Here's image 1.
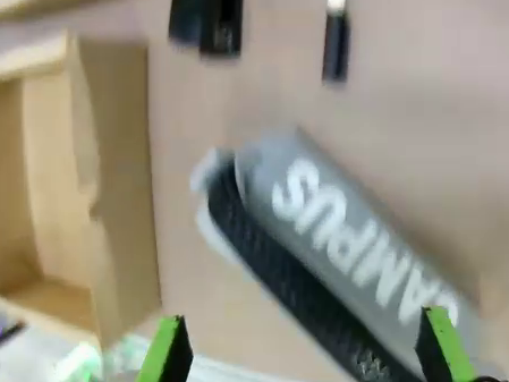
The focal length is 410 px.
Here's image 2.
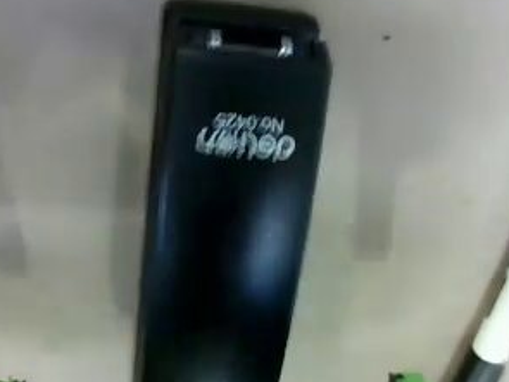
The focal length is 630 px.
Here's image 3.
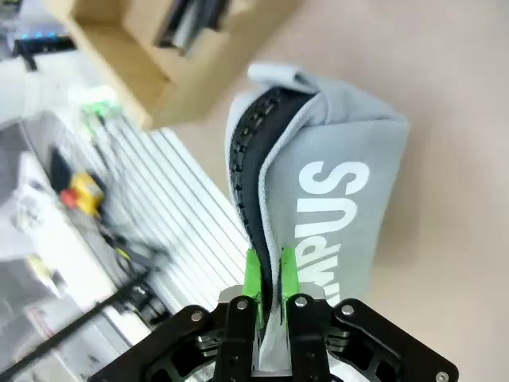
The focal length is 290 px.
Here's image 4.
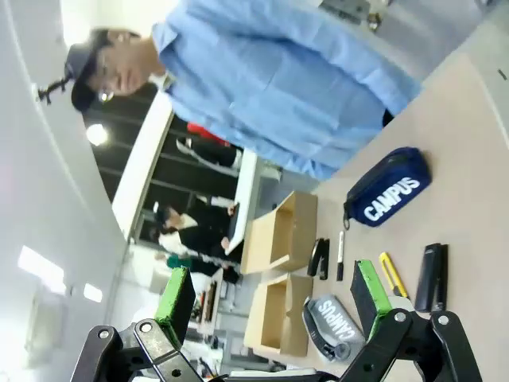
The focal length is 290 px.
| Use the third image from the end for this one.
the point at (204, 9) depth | 0.123 m |
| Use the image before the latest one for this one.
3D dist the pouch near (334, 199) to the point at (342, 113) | 0.046 m |
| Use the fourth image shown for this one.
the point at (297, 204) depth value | 0.954 m |
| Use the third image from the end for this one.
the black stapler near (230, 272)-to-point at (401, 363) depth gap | 0.072 m |
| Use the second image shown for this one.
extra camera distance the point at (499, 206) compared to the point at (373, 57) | 0.022 m |
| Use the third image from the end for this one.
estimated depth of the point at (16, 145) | 0.141 m |
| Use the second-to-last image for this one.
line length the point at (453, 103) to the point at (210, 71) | 0.197 m |
